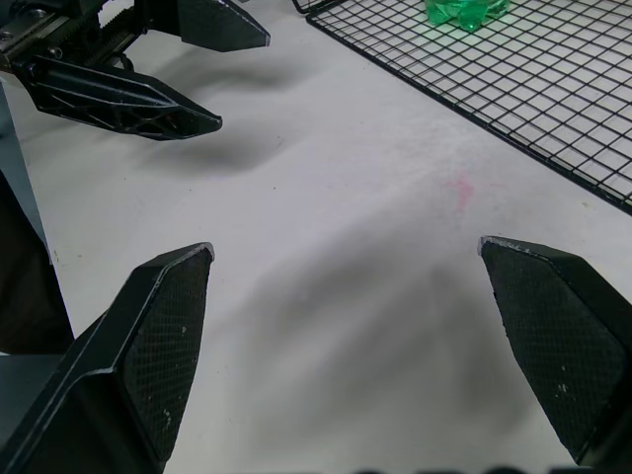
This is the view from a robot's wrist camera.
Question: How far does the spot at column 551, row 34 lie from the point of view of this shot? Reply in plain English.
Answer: About 245mm.

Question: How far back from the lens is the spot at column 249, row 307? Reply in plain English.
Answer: Depth: 162mm.

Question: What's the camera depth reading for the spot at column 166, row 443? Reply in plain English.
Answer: Depth: 70mm.

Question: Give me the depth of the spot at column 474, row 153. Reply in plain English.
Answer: I'd estimate 195mm.

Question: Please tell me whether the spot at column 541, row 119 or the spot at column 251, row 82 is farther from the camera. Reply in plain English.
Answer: The more distant is the spot at column 251, row 82.

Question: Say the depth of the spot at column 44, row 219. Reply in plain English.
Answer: Close to 222mm.

